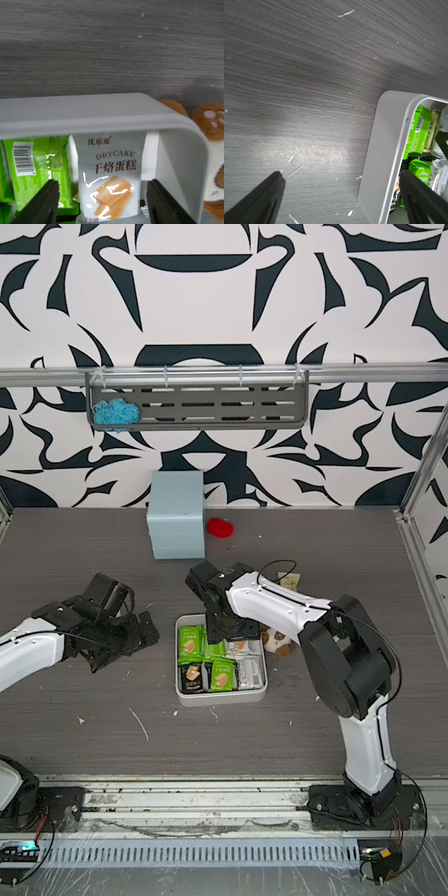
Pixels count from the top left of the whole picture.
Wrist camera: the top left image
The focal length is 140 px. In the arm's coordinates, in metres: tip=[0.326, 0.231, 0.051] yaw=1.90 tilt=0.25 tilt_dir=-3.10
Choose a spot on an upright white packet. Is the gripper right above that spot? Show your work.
Upright white packet: pixel (109, 174)
Spot straight below the gripper: (107, 179)
Offset right in the picture ≈ 0.001 m
Offset up in the picture ≈ 0.003 m
Picture right, in the arm's axes = (cos(yaw), sin(yaw)) = (cos(1.90), sin(1.90)) = (-0.323, 0.946)
Picture up, in the arm's axes = (-sin(yaw), cos(yaw)) = (-0.946, -0.323)
Move = offset right * picture right + offset up * picture up = 0.001 * (-0.323, 0.946) + 0.003 * (-0.946, -0.323) = (-0.003, 0.000) m
Target = tip + move = (0.326, 0.231) + (-0.003, 0.000) = (0.323, 0.231) m
Length of the move = sqrt((-0.003)^2 + 0.000^2) = 0.003 m
Lined up (within 0.02 m)? 0.003 < 0.02, so yes
